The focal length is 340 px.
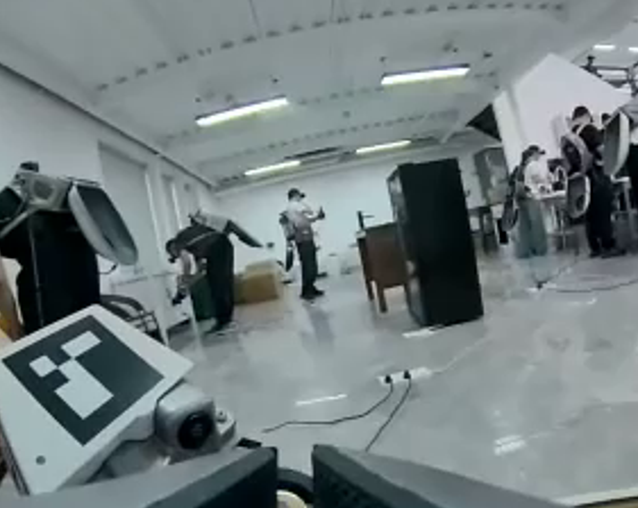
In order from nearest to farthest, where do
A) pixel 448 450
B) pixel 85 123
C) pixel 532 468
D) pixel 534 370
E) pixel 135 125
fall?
pixel 532 468 → pixel 448 450 → pixel 534 370 → pixel 85 123 → pixel 135 125

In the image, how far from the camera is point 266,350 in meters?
2.464

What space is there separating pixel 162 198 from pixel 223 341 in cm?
300.3

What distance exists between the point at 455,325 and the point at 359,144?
12.008 feet

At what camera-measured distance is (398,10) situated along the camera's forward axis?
3162 mm

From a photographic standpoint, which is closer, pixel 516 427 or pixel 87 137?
pixel 516 427

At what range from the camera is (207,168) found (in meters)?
5.218

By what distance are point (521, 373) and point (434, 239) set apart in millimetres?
1043

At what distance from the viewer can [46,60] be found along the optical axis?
95.52 inches

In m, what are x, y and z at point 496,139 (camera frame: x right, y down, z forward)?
(2.847, -1.850, 5.145)

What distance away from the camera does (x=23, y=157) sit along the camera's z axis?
2.356 metres

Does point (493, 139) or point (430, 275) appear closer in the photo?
point (430, 275)

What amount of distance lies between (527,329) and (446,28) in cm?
342.9

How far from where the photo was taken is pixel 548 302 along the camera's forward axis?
214.2cm

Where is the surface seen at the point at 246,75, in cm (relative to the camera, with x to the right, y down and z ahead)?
(-84.4, -215.9, 384.9)

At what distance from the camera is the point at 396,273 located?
2.972 m

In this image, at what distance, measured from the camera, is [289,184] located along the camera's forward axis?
203.26 inches

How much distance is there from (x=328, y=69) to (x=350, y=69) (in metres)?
0.311

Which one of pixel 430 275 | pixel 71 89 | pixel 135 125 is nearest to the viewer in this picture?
pixel 430 275

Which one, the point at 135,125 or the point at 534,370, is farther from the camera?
the point at 135,125

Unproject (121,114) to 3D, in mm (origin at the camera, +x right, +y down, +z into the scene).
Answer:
(-2474, -1817, 3820)

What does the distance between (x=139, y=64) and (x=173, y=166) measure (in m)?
2.187

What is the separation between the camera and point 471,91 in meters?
4.928
